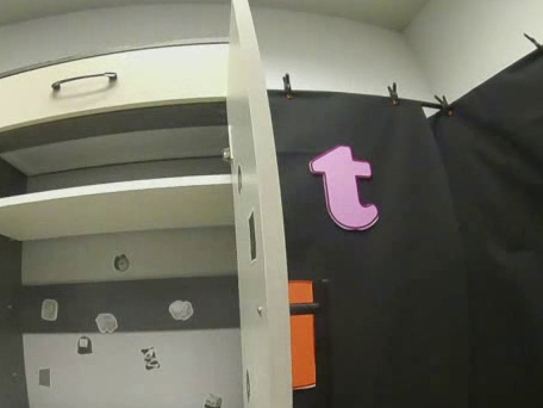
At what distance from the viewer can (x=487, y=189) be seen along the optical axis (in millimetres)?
501

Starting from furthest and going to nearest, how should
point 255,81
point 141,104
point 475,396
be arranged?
point 475,396
point 141,104
point 255,81

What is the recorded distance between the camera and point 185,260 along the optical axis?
38.5 cm

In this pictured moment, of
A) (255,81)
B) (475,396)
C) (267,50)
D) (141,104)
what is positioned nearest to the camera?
(255,81)

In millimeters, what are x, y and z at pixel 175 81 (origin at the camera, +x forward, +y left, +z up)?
(301, 74, 120)

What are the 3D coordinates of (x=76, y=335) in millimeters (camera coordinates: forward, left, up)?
(338, 204, -150)

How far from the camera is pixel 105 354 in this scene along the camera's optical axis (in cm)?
33.7

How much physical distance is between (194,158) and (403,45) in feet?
2.651

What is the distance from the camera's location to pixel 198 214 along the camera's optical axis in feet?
1.133

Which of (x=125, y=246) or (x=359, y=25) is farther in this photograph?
(x=359, y=25)

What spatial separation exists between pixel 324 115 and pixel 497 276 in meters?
0.361

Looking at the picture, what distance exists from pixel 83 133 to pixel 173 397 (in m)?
0.312

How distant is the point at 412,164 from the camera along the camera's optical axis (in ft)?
1.832

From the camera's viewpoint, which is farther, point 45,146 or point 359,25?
point 359,25

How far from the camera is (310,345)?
427 millimetres

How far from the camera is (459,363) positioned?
0.449 m

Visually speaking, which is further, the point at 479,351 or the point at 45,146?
the point at 479,351

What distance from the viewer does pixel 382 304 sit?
18.28 inches

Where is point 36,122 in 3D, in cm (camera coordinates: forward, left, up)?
(27.1, 18.7, 9.0)

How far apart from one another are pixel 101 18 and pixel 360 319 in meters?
1.009

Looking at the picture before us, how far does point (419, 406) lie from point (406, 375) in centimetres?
5.7

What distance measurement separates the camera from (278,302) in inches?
4.60

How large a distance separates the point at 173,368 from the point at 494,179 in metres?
0.515
